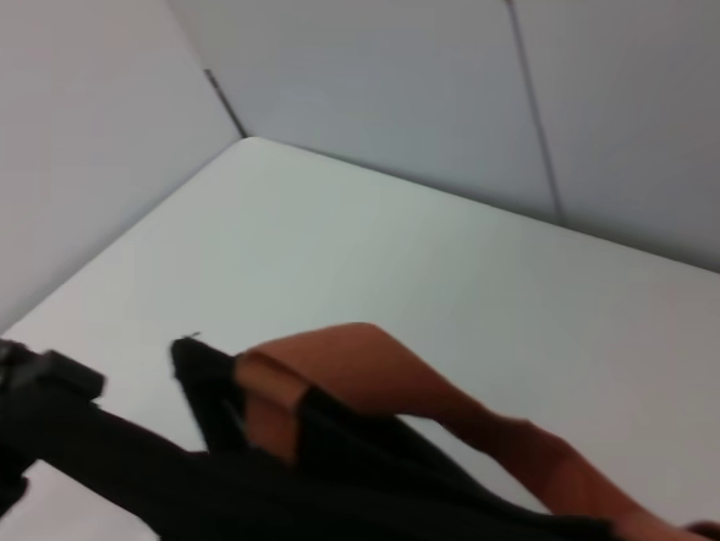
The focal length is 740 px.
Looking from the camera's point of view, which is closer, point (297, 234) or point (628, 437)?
point (628, 437)

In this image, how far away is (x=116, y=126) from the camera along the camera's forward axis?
28.81 inches

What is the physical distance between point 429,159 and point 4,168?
381mm

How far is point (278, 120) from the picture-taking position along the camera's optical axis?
0.745m

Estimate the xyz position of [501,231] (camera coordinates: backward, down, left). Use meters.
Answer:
(-0.549, -0.029, -0.106)

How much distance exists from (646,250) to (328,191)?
0.287m

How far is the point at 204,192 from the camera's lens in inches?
29.74

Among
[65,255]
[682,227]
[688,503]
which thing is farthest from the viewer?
[65,255]

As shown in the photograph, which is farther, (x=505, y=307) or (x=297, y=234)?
(x=297, y=234)

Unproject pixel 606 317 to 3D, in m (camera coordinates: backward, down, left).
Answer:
(-0.458, 0.029, -0.153)

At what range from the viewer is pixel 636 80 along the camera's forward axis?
1.321 feet

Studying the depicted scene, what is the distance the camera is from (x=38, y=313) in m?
0.702

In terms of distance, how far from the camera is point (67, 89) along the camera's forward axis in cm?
69.0

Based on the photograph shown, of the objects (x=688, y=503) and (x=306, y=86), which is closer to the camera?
(x=688, y=503)

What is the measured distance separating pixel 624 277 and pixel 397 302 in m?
0.156

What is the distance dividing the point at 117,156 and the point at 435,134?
1.121 feet

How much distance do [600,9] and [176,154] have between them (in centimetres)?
51.2

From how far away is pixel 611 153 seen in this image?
459mm

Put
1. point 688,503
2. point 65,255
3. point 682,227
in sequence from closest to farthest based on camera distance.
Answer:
point 688,503 → point 682,227 → point 65,255

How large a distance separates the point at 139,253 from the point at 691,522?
532 mm

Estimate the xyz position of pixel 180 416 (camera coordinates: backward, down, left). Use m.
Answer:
(-0.534, 0.104, 0.128)

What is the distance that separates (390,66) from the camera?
55.1 centimetres

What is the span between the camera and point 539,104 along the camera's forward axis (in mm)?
471
